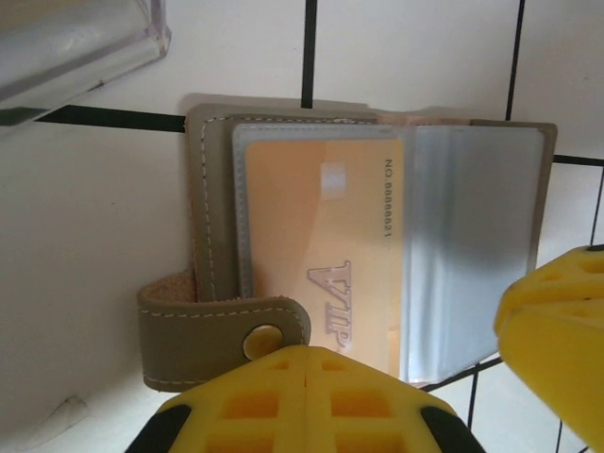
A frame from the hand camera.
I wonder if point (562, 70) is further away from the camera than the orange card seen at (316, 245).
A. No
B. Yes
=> B.
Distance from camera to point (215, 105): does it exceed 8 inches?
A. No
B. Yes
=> A.
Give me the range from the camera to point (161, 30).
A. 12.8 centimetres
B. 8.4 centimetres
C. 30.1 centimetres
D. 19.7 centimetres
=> B.
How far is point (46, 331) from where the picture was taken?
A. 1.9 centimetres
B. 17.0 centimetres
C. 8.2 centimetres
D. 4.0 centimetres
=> C.
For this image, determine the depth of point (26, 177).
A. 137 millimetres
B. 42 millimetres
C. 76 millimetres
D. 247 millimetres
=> C.
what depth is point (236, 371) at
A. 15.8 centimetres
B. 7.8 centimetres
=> B.
